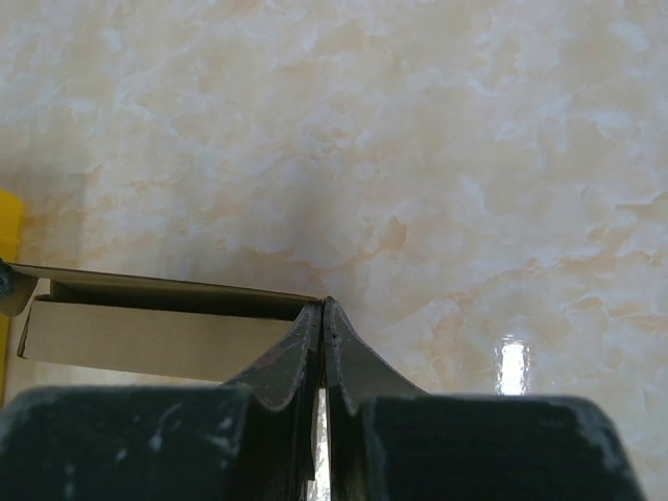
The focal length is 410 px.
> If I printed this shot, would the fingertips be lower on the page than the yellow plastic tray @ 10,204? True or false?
true
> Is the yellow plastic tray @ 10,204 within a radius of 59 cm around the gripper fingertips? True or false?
true
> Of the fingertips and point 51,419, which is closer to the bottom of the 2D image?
point 51,419
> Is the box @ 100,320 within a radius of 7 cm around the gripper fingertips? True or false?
false
